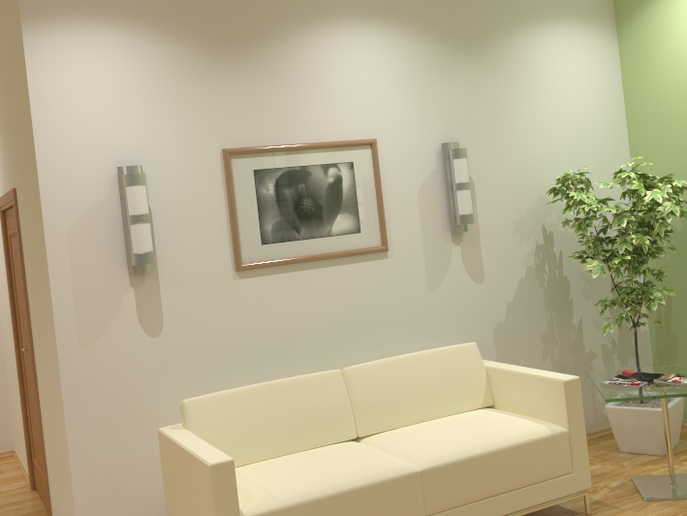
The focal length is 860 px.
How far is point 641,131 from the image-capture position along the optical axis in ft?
20.0

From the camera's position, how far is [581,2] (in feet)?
19.8

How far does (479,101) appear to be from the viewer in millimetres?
5638

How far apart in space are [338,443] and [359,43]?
239 cm

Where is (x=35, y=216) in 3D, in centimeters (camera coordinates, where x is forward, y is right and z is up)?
(465, -168, 22)

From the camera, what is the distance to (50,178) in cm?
442

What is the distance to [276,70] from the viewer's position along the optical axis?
4.99m

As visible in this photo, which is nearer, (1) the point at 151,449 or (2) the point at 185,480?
(2) the point at 185,480

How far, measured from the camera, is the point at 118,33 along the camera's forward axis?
4.57 meters

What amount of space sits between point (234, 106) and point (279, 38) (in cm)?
51

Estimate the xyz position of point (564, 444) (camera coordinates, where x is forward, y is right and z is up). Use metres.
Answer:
(4.59, 1.16, -0.98)

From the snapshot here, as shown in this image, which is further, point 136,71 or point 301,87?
point 301,87

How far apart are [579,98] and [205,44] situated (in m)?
2.74

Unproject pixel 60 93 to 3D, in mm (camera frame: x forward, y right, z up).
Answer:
(4440, -1480, 859)

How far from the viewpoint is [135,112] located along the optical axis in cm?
461

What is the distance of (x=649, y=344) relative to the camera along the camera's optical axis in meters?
6.31

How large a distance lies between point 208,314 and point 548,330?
7.91 feet

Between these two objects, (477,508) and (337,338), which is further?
(337,338)

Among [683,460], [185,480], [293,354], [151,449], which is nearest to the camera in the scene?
[185,480]

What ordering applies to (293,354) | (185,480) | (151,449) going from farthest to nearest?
(293,354) > (151,449) > (185,480)

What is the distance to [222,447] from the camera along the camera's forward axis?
14.5 ft

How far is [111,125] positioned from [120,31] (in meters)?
0.52

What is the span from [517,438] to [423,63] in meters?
2.40
